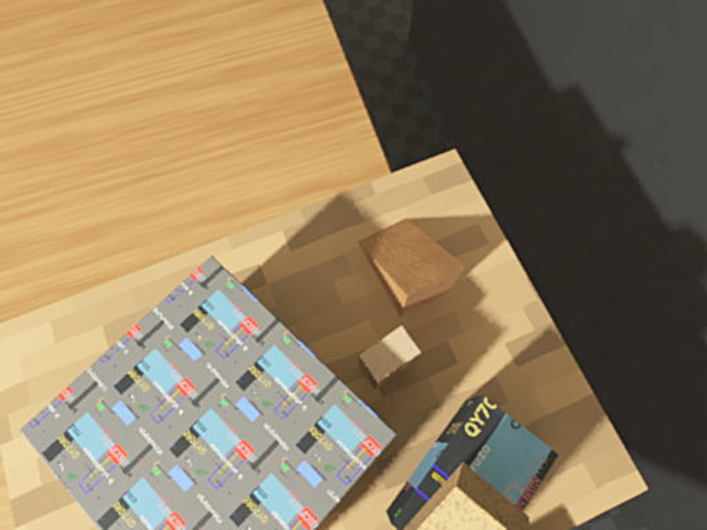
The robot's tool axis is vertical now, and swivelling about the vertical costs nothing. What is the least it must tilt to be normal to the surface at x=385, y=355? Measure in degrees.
0 deg

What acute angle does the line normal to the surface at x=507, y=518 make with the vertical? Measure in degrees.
56 deg

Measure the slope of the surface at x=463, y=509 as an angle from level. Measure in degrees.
34 deg

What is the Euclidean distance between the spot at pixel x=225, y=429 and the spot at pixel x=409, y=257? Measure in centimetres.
17 centimetres

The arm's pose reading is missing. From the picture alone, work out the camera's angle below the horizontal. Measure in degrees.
71 deg

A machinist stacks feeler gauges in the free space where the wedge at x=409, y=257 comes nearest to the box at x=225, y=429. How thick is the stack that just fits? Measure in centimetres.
7 centimetres

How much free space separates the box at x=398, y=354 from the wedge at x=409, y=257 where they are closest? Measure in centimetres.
2 centimetres

